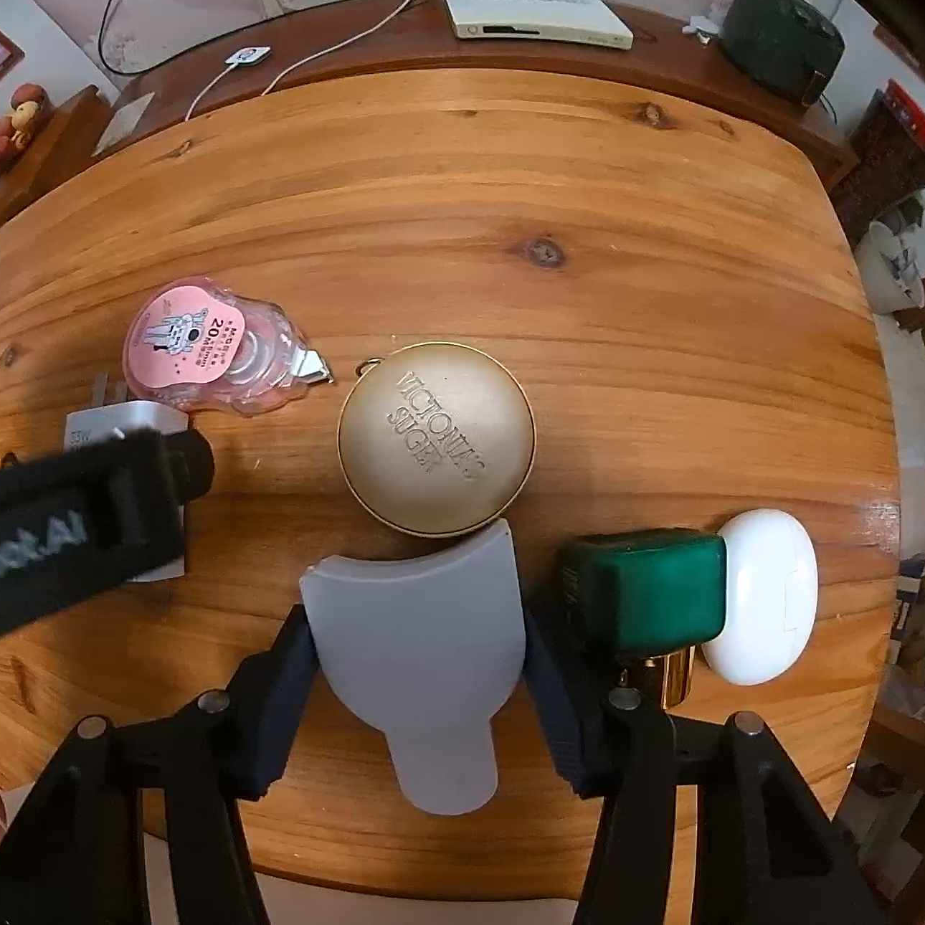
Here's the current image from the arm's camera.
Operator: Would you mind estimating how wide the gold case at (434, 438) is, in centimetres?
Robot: 5.1 cm
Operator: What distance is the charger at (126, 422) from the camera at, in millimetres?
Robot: 110 mm
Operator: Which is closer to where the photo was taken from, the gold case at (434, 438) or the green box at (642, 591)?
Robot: the green box
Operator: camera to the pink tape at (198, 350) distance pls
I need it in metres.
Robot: 0.119 m
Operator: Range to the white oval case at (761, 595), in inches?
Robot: 3.7 in
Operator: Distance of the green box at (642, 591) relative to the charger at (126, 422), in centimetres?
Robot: 14.4 cm
